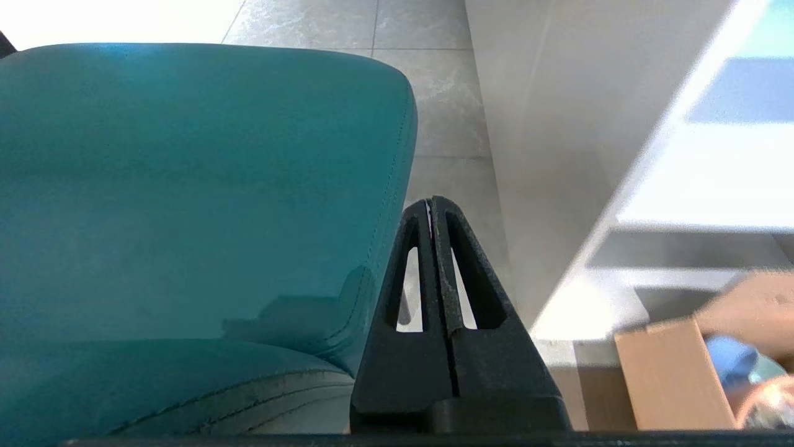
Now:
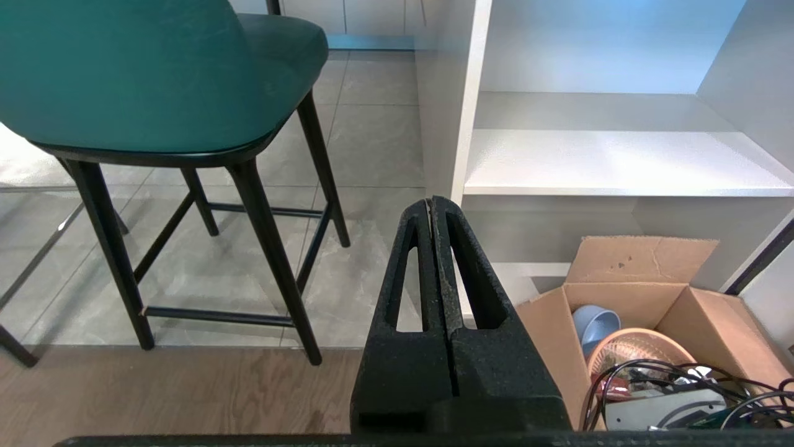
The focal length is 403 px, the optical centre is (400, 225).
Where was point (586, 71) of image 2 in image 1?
out of view
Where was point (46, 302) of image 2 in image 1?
hidden
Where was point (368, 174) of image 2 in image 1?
[418, 140]
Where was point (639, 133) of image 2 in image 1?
out of view
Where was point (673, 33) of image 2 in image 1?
out of view
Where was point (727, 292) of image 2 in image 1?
out of view
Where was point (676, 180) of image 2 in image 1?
out of view
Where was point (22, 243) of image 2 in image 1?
hidden
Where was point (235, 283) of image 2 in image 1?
hidden
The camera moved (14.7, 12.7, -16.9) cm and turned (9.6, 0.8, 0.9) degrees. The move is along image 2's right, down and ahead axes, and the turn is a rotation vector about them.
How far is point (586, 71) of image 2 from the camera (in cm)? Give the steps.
In image 1: out of view, so can't triangulate
Estimated depth ≈ 84.1 cm
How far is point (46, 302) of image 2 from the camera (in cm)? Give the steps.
In image 1: hidden, so can't triangulate
Estimated depth ≈ 101.3 cm
